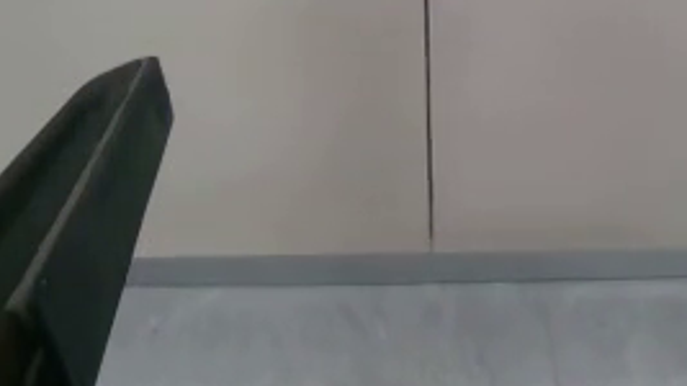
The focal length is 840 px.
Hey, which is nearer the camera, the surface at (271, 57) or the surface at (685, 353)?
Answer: The surface at (271, 57)
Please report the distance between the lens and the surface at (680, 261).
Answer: 90 centimetres
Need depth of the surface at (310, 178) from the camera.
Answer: 77 centimetres
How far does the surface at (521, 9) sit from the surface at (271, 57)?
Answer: 20 centimetres
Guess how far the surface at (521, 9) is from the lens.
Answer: 63 centimetres
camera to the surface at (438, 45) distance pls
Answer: 66 centimetres
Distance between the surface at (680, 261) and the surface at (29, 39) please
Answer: 68 centimetres
